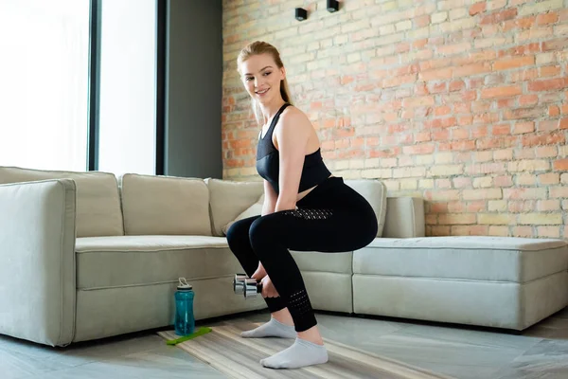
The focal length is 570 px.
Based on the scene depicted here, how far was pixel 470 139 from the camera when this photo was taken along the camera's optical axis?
140 inches

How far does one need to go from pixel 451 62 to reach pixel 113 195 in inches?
88.1

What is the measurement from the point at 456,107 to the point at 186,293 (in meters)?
2.12

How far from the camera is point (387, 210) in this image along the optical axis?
11.6ft

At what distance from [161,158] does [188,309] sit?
232cm

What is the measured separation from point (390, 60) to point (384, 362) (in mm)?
2424

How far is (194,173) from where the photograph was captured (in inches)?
187

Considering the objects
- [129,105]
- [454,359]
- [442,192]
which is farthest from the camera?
[129,105]

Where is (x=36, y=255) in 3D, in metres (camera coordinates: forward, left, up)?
(2.18, 0.94, -0.25)

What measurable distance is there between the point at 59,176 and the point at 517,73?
2.68 meters

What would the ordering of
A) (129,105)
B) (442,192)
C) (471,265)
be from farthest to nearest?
(129,105), (442,192), (471,265)

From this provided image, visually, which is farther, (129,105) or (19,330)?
(129,105)

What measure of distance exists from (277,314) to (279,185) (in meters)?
0.63

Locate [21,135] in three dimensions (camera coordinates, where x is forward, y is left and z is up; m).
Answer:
(4.09, 1.88, 0.38)

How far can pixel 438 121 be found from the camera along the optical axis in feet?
12.1

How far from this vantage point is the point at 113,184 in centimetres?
320

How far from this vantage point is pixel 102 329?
2.31 m

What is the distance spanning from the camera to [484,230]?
3.48 m

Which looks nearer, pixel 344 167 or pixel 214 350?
pixel 214 350

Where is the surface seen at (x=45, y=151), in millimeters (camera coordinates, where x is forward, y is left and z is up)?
(4219, 1756, 283)

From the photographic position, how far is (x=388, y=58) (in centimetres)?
392

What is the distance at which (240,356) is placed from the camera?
6.91 feet
